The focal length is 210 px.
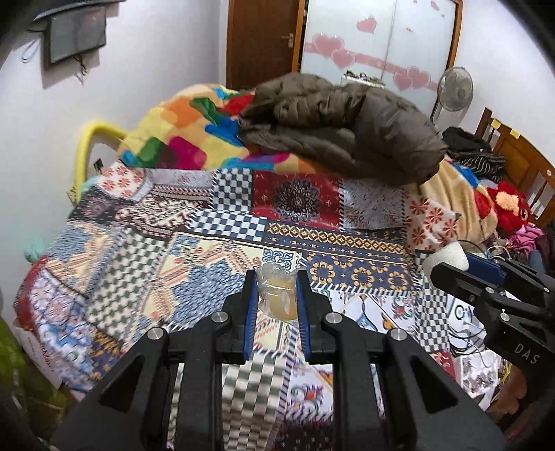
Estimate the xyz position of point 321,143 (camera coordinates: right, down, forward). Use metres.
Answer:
(0.091, -0.171, 0.425)

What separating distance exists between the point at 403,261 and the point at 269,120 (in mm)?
509

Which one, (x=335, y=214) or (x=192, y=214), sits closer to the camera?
(x=192, y=214)

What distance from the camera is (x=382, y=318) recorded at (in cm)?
28.2

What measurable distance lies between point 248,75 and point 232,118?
212.7 centimetres

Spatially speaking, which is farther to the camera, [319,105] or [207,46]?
[207,46]

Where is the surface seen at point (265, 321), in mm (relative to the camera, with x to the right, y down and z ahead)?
(-18, 137, 278)

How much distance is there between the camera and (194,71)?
63.50 inches

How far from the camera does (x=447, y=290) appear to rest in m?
0.105

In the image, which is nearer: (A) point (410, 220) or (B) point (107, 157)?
(A) point (410, 220)

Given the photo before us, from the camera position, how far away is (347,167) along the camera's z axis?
1.391ft

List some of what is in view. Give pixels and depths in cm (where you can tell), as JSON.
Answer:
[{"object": "white roll", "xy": [445, 258], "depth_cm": 11.5}, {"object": "crumpled clear plastic wrapper", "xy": [277, 295]}, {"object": "wooden door", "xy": [263, 37]}, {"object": "patchwork bedspread", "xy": [173, 250], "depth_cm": 34.9}, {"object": "colourful blanket", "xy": [183, 128], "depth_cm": 55.6}, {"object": "red plush toy", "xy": [506, 207]}]

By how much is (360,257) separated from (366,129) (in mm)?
245

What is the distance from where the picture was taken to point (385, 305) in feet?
0.975

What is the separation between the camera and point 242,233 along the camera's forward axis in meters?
0.382

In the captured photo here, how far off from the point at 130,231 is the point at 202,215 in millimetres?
155

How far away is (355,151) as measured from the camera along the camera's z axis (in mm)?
401

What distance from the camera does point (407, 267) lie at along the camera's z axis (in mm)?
349
